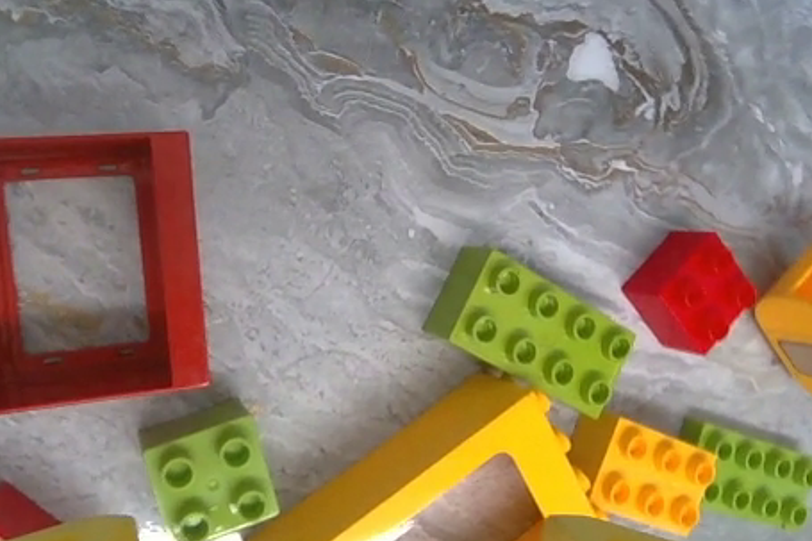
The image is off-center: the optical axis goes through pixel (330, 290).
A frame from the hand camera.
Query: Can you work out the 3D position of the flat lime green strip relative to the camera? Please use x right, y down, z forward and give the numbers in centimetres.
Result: (16.2, 7.0, 26.6)
